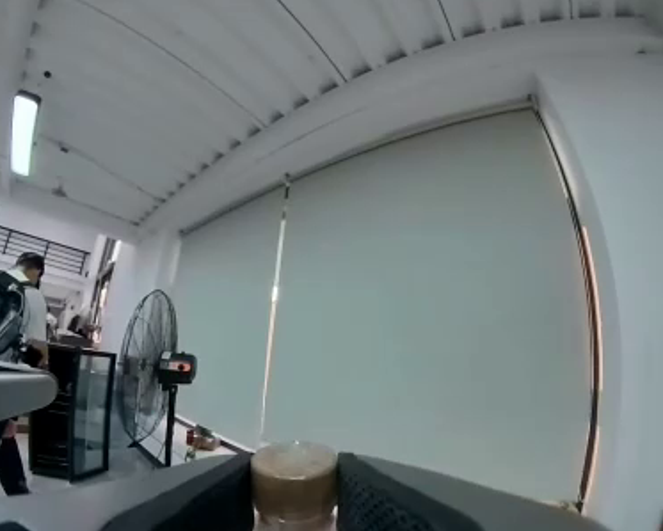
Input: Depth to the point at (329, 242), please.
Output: 1.75 metres
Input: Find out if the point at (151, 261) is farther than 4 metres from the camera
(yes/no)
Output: no
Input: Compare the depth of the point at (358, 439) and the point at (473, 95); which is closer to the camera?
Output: the point at (358, 439)
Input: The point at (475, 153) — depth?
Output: 1.44 metres
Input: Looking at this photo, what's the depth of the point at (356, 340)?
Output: 1.42 metres
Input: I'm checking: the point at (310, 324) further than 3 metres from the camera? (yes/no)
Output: no
